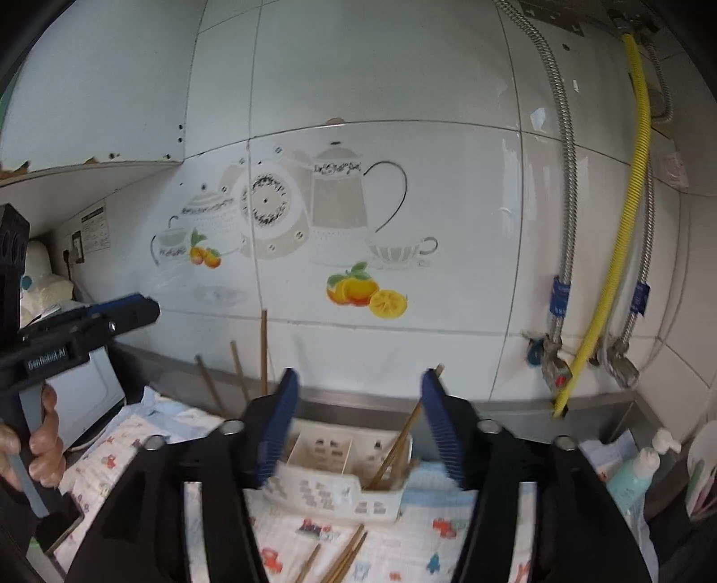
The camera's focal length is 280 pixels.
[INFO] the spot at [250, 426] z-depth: 0.082 metres
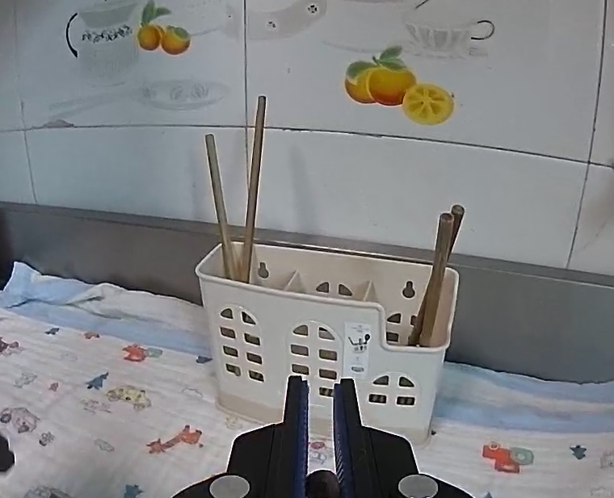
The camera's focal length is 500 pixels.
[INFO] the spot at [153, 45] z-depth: 0.477 metres
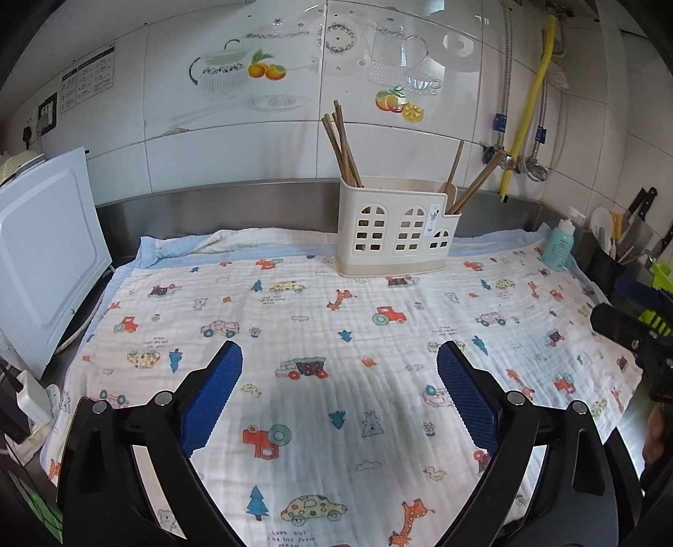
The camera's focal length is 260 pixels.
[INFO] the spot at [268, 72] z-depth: 0.326 metres
